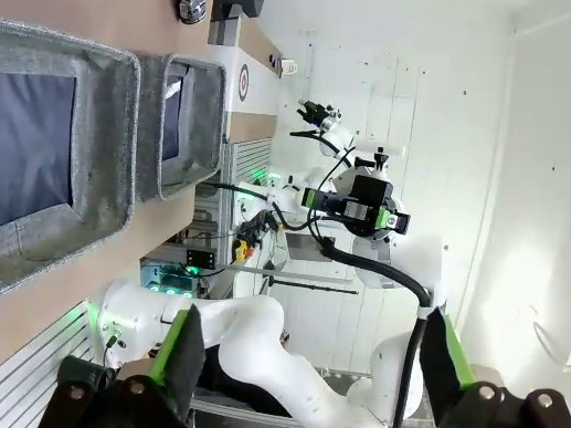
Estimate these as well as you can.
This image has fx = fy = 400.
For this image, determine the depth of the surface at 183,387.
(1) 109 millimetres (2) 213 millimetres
1
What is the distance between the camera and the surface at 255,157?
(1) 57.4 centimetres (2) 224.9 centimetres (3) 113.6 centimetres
2
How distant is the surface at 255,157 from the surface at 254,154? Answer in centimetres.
2.1 centimetres
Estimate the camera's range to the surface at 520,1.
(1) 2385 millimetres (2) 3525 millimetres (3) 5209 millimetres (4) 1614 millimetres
1
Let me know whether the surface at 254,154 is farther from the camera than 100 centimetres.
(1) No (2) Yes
2
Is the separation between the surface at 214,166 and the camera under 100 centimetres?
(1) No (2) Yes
2
